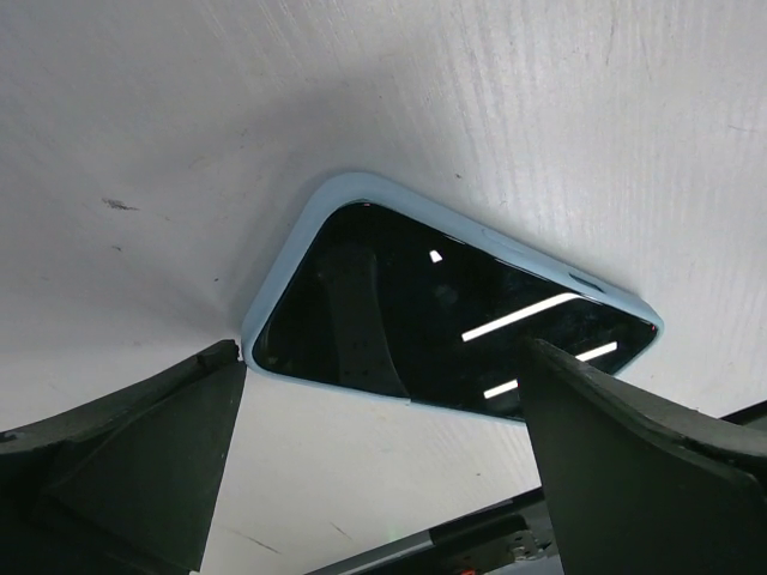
Projected onto the approach axis, the distance from the fingertips to the light blue phone case at 355,186 comes to 1.8 centimetres.
